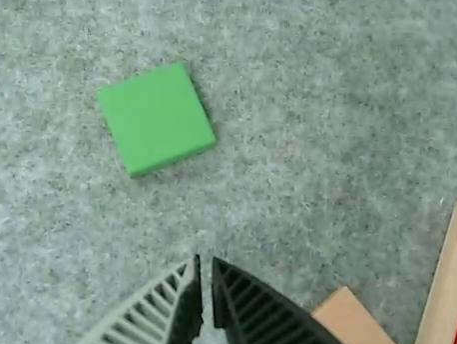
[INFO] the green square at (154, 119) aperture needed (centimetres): 3.6
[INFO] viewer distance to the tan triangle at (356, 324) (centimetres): 16.6
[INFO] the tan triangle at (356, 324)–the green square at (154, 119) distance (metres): 0.107
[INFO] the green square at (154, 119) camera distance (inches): 6.8
